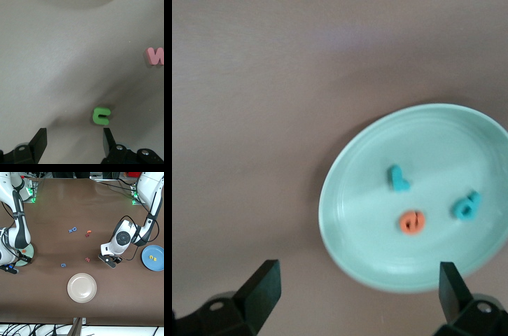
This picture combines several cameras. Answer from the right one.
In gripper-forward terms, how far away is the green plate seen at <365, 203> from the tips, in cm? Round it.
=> 10 cm
